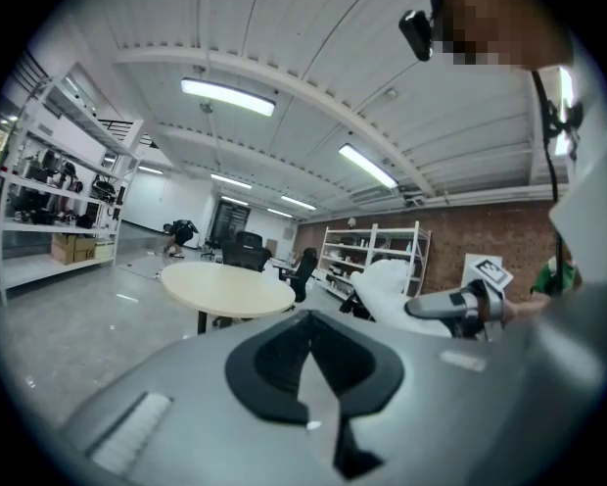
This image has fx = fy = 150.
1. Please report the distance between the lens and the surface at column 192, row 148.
2.79m
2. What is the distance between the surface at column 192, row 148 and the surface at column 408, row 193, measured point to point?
5.13m
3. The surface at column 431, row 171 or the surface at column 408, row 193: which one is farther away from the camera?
The surface at column 408, row 193
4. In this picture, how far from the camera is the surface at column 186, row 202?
4.09m
